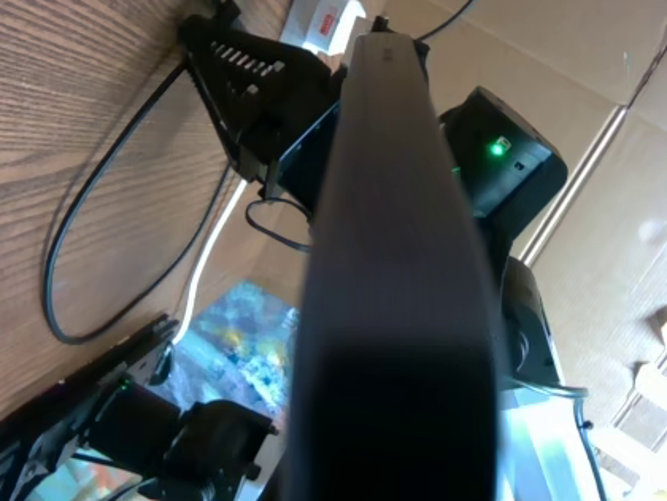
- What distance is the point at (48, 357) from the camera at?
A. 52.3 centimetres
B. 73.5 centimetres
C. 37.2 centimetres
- C.
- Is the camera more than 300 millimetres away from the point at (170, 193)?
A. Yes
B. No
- A.
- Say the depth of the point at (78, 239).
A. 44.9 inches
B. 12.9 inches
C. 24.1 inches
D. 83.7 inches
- B.
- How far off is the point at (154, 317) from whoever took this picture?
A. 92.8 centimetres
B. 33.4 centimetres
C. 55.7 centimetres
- C.
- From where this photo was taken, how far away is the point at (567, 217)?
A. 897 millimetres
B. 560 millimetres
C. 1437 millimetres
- A.
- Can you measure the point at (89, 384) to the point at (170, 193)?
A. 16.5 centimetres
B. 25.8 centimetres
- A.
